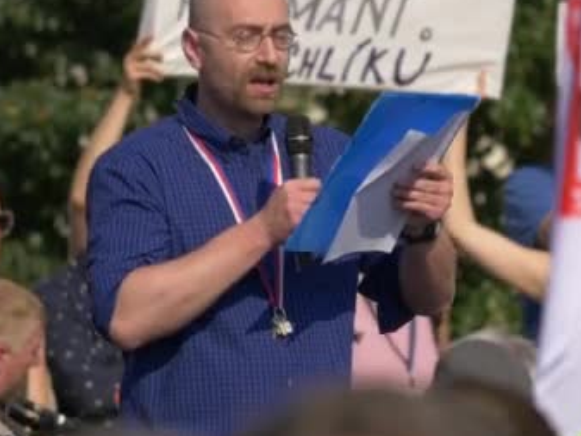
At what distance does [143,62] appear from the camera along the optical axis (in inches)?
677

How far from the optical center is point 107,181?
11.4 m

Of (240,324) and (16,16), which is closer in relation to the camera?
(240,324)

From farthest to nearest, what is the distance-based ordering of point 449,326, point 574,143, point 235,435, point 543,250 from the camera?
point 449,326 > point 543,250 > point 235,435 > point 574,143

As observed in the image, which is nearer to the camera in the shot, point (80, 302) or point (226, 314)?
point (226, 314)

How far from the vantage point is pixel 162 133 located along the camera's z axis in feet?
37.7

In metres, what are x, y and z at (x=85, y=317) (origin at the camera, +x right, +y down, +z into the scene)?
(-0.59, 0.29, 16.21)

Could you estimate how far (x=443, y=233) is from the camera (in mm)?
11385

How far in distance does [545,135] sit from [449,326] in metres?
1.45

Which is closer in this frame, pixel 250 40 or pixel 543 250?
pixel 250 40

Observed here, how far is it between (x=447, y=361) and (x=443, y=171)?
2.20 ft

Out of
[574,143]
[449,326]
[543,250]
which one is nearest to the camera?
[574,143]

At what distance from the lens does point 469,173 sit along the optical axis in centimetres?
2270

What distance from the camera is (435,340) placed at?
53.8ft

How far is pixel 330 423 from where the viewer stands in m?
5.77

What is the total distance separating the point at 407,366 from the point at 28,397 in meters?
1.21

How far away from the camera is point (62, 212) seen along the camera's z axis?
22.3 meters

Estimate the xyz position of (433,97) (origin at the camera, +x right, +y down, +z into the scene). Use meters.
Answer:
(0.27, -0.23, 10.74)

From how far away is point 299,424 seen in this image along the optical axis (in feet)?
19.1

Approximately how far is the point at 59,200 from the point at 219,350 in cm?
1120

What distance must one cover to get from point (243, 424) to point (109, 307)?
37cm

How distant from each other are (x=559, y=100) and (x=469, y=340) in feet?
8.53

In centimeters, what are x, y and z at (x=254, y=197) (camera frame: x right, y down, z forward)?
(-7, -4, 1139)
